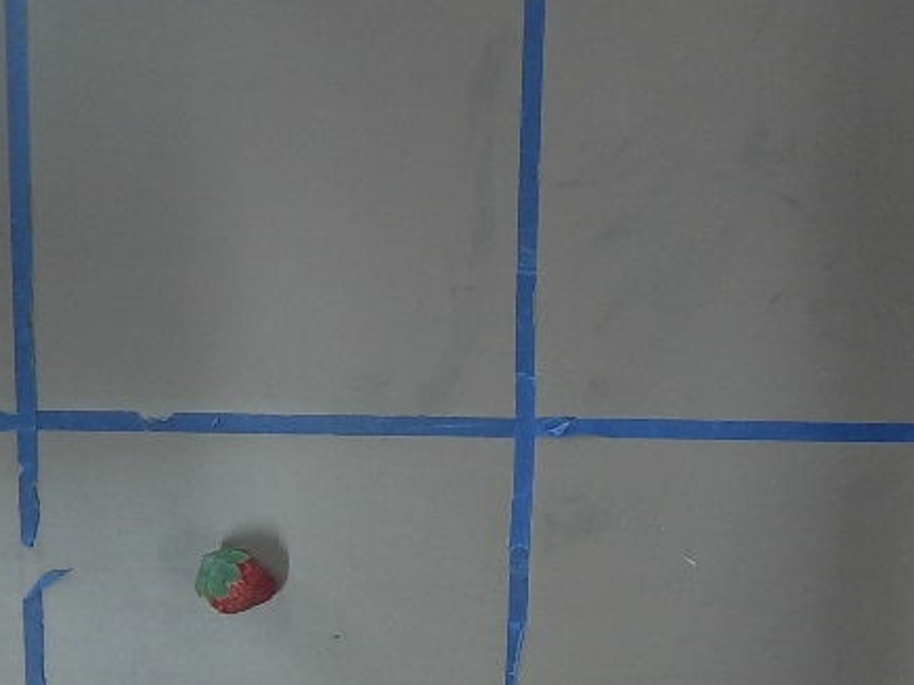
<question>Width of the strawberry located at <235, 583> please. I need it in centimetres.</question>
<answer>3.4cm</answer>
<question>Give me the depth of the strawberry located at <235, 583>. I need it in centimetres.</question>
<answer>46.1cm</answer>
